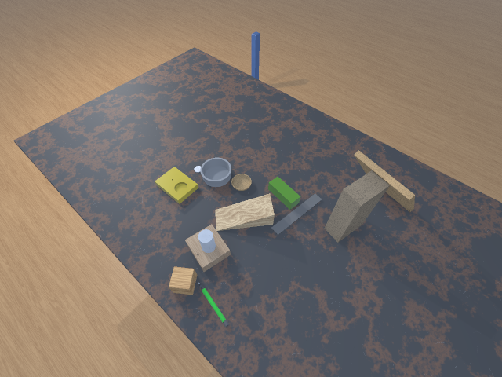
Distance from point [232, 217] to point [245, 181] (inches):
4.9 inches
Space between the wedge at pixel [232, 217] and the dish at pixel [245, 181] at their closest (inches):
1.7 inches
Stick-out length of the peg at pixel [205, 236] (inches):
2.1 inches
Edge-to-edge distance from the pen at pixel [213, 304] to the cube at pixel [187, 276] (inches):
0.3 inches
